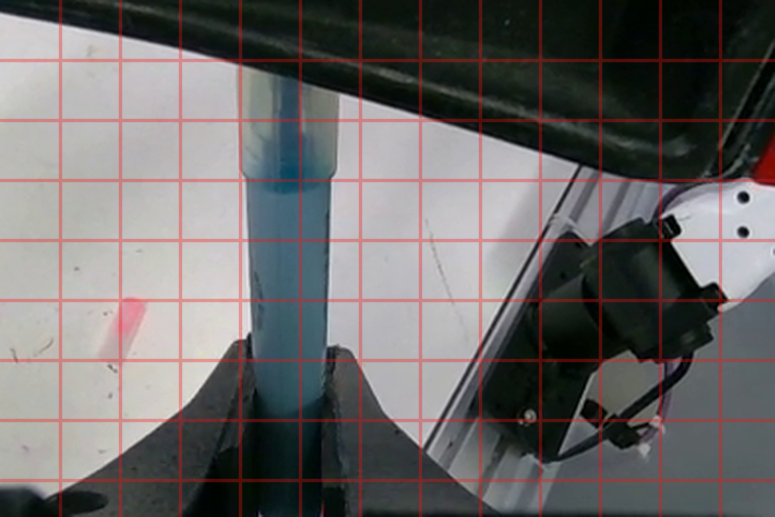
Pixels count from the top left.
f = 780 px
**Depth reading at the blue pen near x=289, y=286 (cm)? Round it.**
Approx. 11cm.

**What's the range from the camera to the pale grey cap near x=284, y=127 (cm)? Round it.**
Approx. 9cm.

